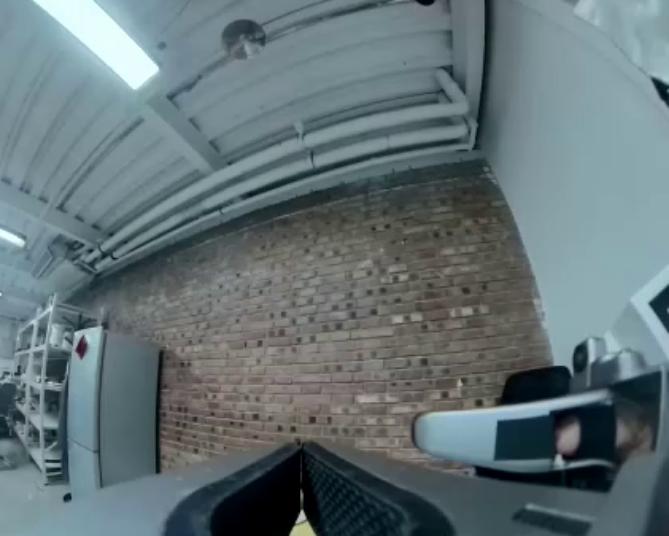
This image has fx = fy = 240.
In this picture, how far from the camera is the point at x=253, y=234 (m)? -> 1.844 meters
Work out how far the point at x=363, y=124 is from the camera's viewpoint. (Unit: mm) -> 1379 millimeters
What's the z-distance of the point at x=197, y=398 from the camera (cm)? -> 135.9 centimeters
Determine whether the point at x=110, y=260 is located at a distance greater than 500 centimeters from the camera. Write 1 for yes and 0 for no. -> 0
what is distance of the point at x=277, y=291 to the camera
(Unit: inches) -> 61.3 inches
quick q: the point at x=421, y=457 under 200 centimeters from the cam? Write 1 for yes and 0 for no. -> 1
